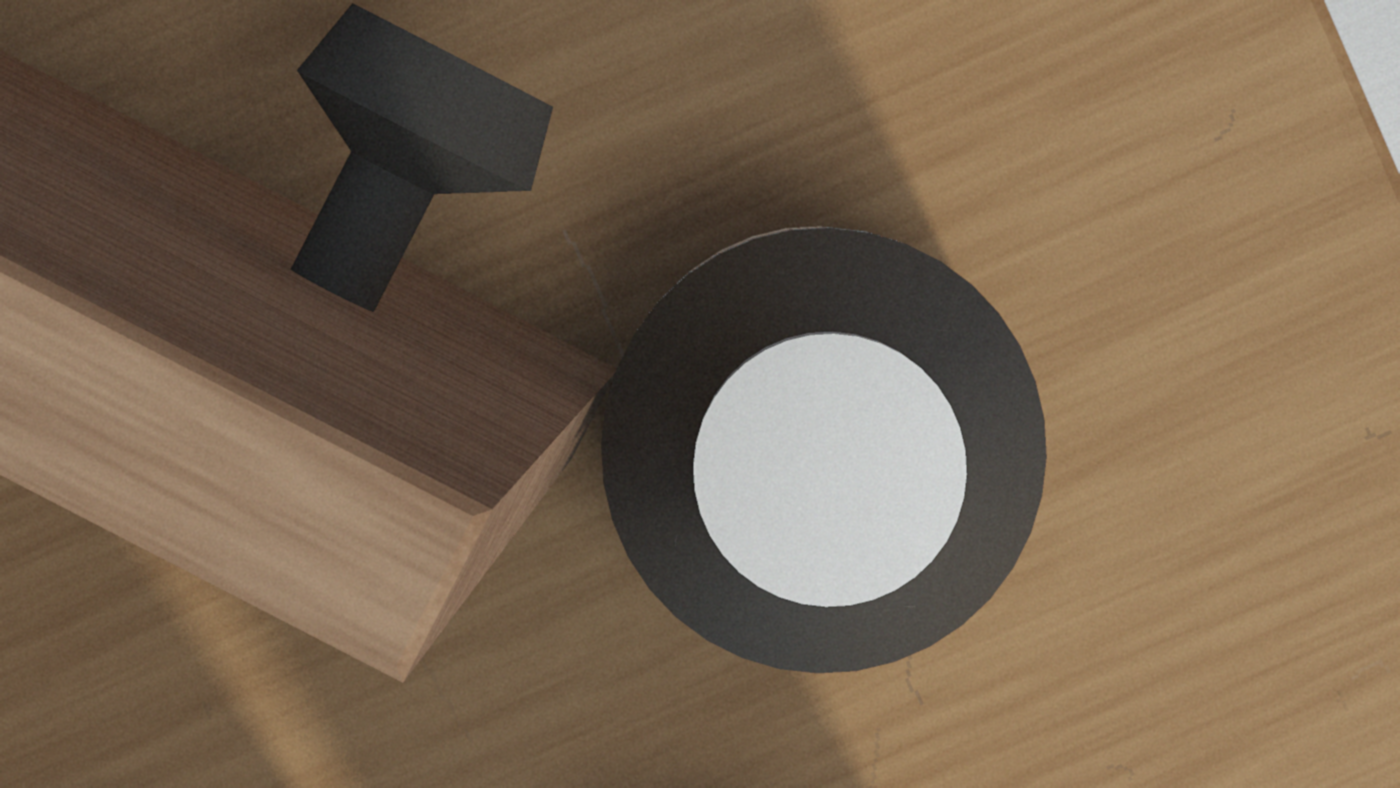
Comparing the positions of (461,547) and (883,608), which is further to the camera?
(883,608)

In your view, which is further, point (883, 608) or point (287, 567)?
point (883, 608)

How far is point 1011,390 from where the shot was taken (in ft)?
2.09

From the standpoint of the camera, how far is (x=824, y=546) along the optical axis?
1.959ft

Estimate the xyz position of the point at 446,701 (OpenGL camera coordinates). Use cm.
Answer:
(-3.6, -4.3, -76.2)

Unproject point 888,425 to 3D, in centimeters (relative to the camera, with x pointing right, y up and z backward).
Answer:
(2.1, -0.3, -59.7)

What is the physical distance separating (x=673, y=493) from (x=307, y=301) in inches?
4.14

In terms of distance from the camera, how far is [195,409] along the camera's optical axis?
0.39 meters

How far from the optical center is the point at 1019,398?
2.099 ft

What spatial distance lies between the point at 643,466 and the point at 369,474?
0.812ft

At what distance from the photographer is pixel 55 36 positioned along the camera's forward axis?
760 mm

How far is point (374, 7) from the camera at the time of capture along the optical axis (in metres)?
0.76

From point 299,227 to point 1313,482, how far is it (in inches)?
6.28

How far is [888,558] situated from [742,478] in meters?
0.02

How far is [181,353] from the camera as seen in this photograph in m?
0.39

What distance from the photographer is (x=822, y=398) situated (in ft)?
1.96

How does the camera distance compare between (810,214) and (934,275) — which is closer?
(934,275)

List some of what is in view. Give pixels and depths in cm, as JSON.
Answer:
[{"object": "bottle", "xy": [823, 450], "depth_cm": 59.7}]
